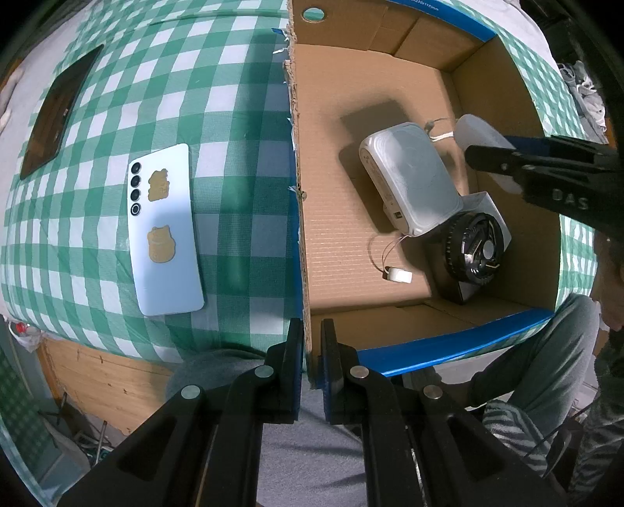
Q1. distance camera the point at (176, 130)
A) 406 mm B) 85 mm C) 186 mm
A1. C

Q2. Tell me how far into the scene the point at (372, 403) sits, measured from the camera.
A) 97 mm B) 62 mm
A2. B

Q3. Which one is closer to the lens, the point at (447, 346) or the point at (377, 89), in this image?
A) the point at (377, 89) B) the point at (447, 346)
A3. B

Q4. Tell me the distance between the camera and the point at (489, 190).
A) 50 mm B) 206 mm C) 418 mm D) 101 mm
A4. B

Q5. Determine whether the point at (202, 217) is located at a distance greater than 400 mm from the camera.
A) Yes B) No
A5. B

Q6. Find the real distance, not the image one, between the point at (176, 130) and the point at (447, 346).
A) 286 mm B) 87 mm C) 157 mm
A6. A

